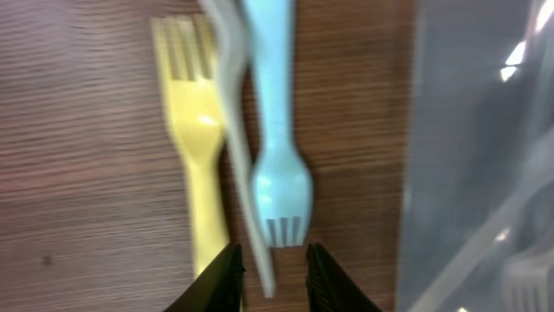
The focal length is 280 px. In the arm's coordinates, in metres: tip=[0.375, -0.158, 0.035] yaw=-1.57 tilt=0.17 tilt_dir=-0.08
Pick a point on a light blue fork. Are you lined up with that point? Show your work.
Light blue fork: at (281, 178)
Where the gripper would land: (274, 206)
Offset right in the picture ≈ 0.003 m
Offset up in the picture ≈ 0.014 m
Picture right, in the arm's axes = (cos(yaw), sin(yaw)) = (cos(-1.57), sin(-1.57)) = (0.001, -1.000)
Picture up, in the arm's axes = (-sin(yaw), cos(yaw)) = (1.000, 0.001)
Move = offset right · picture right + offset up · picture up = 0.003 · (0.001, -1.000) + 0.014 · (1.000, 0.001) = (0.014, -0.003) m
Goal = tip + move = (0.375, -0.158) + (0.014, -0.003) = (0.389, -0.161) m
Distance to move = √(0.014² + (-0.003)²) = 0.014 m
Lined up (within 0.02 m)? 0.014 < 0.02, so yes
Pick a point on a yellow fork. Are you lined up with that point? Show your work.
Yellow fork: at (183, 38)
Where the gripper would land: (274, 206)
Offset right in the picture ≈ -0.038 m
Offset up in the picture ≈ 0.073 m
Picture right, in the arm's axes = (cos(yaw), sin(yaw)) = (cos(-1.57), sin(-1.57)) = (0.001, -1.000)
Picture up, in the arm's axes = (-sin(yaw), cos(yaw)) = (1.000, 0.001)
Move = offset right · picture right + offset up · picture up = -0.038 · (0.001, -1.000) + 0.073 · (1.000, 0.001) = (0.073, 0.038) m
Goal = tip + move = (0.375, -0.158) + (0.073, 0.038) = (0.448, -0.120) m
Distance to move = √(0.073² + 0.038²) = 0.082 m
Lined up (within 0.02 m)? 0.082 ≥ 0.02, so no
